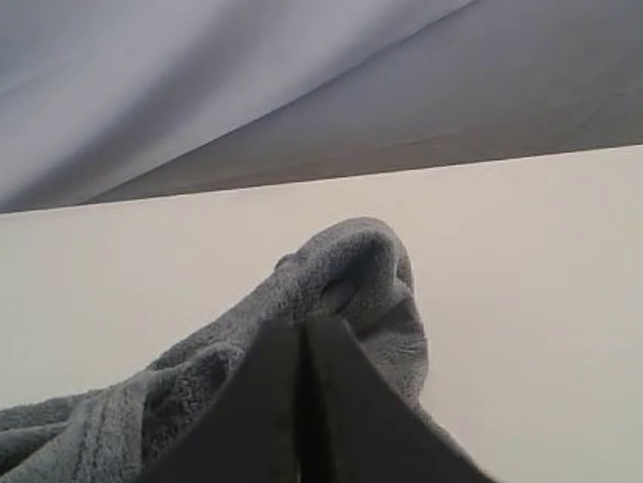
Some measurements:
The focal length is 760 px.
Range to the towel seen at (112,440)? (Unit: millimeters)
281
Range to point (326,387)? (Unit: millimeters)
94
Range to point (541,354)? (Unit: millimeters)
446
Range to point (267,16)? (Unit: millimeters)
1025
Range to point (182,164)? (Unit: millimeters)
1137
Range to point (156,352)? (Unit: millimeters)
493
